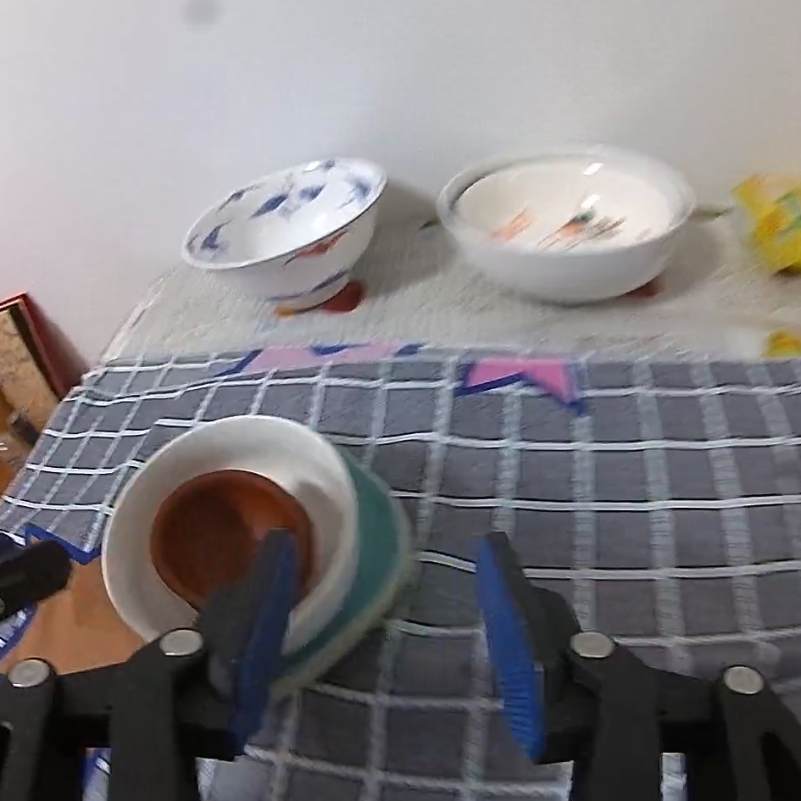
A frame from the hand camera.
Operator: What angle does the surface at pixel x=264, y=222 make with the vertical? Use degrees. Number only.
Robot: 33
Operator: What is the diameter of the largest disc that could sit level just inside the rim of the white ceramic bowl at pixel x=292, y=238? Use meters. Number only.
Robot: 0.17
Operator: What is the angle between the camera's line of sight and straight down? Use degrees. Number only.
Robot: 44
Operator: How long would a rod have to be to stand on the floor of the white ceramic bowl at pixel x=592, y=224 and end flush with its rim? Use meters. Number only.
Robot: 0.06
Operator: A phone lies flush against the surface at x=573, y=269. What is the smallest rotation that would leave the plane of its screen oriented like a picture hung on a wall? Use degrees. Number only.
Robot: 15
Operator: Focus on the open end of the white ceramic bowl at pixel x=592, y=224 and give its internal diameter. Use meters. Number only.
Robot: 0.19
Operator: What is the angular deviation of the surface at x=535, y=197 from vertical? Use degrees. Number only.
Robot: 36
